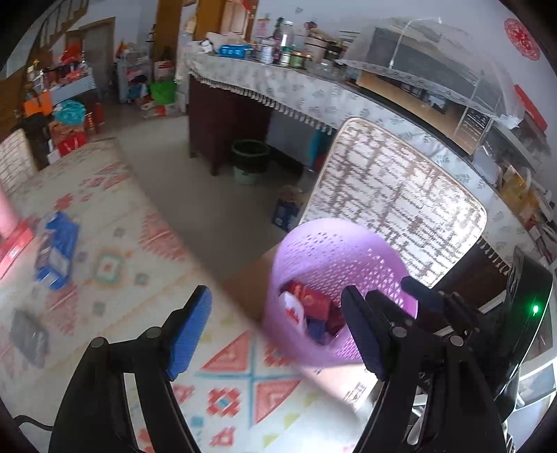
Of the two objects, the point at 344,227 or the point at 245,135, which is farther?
the point at 245,135

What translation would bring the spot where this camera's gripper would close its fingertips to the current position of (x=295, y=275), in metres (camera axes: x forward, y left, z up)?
(0.269, -0.034, -0.047)

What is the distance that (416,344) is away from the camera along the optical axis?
60 millimetres

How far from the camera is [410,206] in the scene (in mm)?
397

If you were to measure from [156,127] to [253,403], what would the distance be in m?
2.683

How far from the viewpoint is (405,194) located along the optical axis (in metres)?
0.395

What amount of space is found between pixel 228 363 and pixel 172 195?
139.9cm

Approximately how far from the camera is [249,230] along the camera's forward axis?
4.172ft

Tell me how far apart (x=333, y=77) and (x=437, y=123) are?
17.68 inches

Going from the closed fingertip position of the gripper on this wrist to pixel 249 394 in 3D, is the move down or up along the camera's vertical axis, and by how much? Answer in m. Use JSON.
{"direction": "down", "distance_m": 0.123}

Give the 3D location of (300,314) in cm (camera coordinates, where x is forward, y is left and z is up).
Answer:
(32.7, -3.7, -13.3)

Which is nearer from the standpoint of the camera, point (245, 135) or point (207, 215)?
point (207, 215)

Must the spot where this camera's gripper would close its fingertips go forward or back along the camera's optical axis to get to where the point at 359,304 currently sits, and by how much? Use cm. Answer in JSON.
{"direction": "back", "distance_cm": 4.1}

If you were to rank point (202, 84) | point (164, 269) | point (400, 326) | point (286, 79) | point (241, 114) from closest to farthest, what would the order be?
1. point (400, 326)
2. point (164, 269)
3. point (286, 79)
4. point (202, 84)
5. point (241, 114)

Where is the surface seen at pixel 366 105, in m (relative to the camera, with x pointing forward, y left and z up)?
(0.602, -0.308, 0.440)

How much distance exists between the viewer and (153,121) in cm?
208.2

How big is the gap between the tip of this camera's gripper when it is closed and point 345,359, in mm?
121

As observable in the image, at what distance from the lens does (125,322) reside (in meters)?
0.178

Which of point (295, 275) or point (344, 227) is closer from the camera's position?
point (344, 227)

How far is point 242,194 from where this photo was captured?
145.9cm

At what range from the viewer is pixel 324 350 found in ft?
0.591

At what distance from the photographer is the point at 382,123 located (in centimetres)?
60.0

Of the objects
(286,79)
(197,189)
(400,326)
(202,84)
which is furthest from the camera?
(197,189)

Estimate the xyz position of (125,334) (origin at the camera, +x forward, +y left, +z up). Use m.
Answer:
(0.169, 0.165, -0.112)

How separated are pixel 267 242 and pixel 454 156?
1.029m

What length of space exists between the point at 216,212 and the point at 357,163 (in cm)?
104.6
